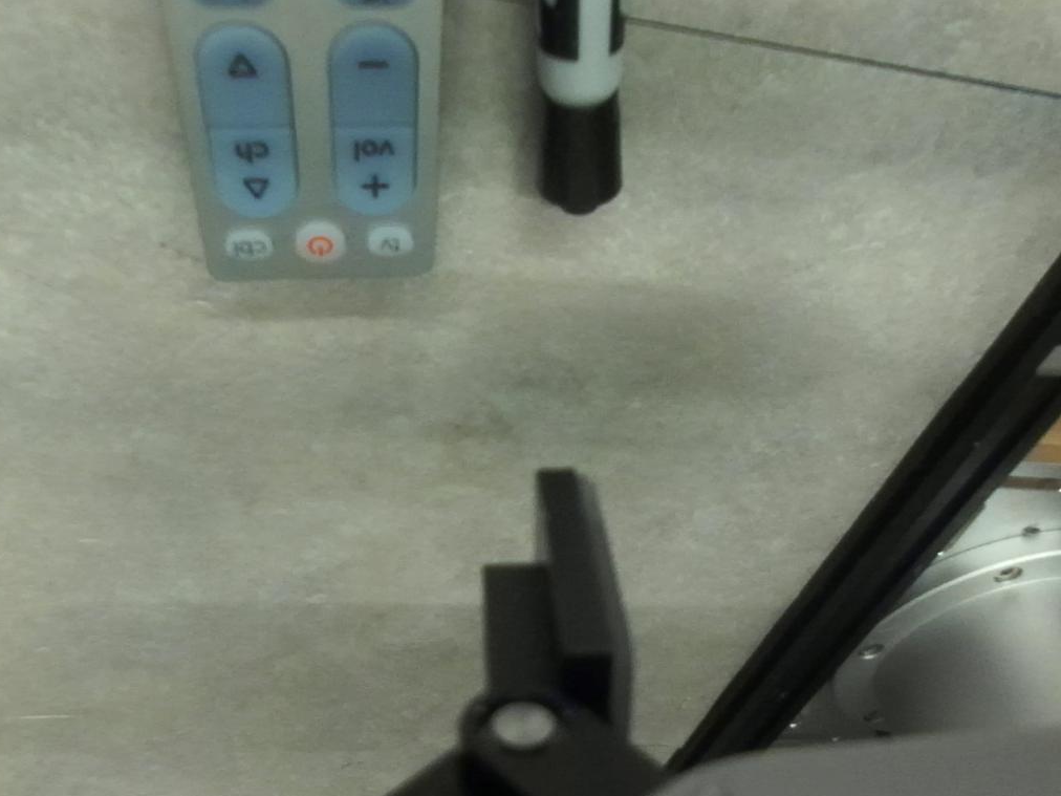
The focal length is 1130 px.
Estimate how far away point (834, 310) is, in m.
0.289
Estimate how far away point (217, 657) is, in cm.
37.8
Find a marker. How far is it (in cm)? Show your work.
Pixel: (581, 151)
Edge pixels: (538, 64), (620, 62)
Apparent size = sqrt((620 - 538)^2 + (64 - 62)^2) = 82 px
True size: about 1.5 cm
Depth = focal length * true size / apparent size = 1130 * 1.5 / 82 = 20.7 cm
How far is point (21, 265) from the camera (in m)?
0.248
